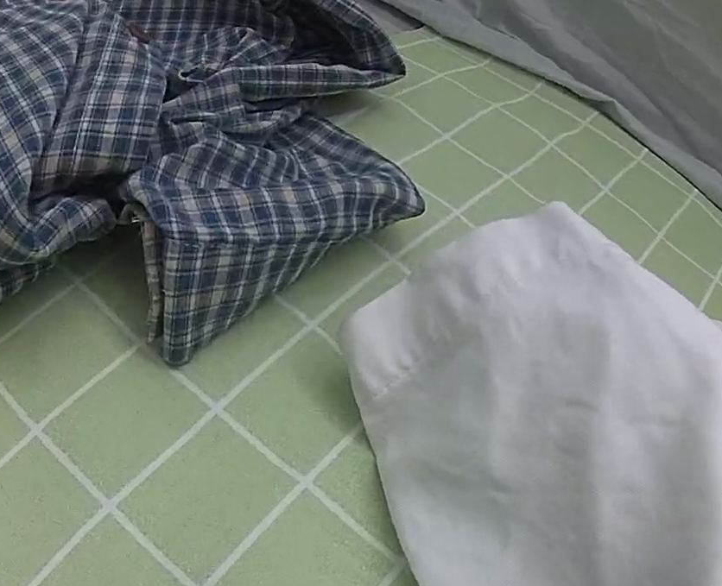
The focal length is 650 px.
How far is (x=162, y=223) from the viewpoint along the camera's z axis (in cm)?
19.1

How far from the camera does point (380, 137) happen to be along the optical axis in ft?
1.029

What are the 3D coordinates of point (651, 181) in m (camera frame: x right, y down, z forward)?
(0.165, -0.073, 0.347)

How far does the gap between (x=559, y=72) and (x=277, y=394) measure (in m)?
0.294

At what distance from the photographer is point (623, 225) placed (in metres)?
0.315

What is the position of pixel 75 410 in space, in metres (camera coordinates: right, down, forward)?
(-0.094, 0.033, 0.194)

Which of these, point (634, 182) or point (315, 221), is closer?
point (315, 221)

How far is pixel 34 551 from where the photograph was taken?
6.36 inches

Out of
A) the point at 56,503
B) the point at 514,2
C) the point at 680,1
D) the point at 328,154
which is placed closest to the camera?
the point at 56,503

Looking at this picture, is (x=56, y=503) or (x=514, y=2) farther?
(x=514, y=2)

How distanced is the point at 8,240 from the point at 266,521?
11.6 cm

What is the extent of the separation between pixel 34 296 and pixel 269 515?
12.2 centimetres

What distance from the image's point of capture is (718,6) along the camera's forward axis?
31.3 centimetres

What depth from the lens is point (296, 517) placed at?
184mm

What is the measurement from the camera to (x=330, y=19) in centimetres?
30.7

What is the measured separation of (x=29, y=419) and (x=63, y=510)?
3.5 centimetres

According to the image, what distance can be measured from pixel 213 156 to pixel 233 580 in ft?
0.466

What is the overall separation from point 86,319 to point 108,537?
81 mm

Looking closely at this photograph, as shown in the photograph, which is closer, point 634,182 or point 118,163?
point 118,163

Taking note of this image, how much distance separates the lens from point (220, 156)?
0.225 meters

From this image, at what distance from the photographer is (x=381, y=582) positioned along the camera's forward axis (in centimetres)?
17.5

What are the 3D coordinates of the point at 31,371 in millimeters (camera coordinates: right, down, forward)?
(-113, 20, 200)

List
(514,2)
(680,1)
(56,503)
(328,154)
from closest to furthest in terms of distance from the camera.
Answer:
(56,503), (328,154), (680,1), (514,2)
